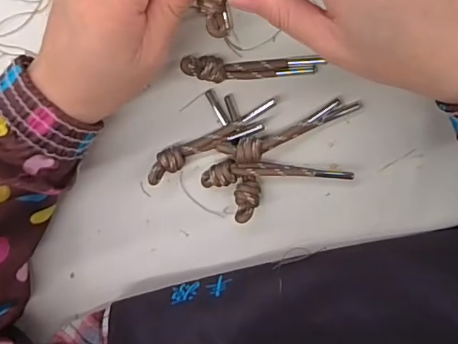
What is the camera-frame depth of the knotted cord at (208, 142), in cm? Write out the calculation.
Edge pixels: (149, 173), (279, 99)
Real size parallel to the image plane ≈ 9.5 cm
Apparent size = sqrt((279 - 149)^2 + (173 - 99)^2) = 150 px
Focal length ≈ 470 px
Depth = focal length * real size / apparent size = 470 * 9.5 / 150 = 29.8 cm
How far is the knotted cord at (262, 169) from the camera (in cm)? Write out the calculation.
Edge pixels: (201, 181), (353, 172)
Real size parallel to the image plane ≈ 9.6 cm
Apparent size = sqrt((353 - 201)^2 + (181 - 172)^2) = 152 px
Depth = focal length * real size / apparent size = 470 * 9.6 / 152 = 29.7 cm
